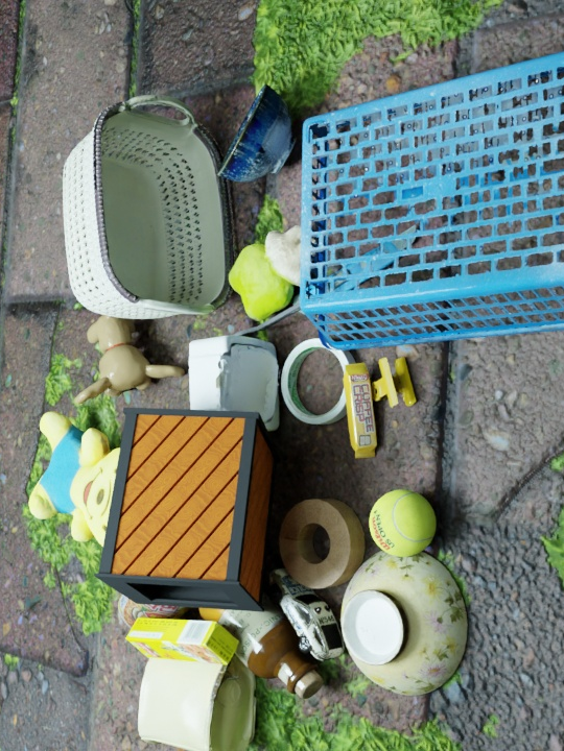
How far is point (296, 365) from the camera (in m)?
1.033
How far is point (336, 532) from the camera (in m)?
1.004
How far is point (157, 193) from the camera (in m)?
1.042
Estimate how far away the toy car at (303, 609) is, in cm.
100.9
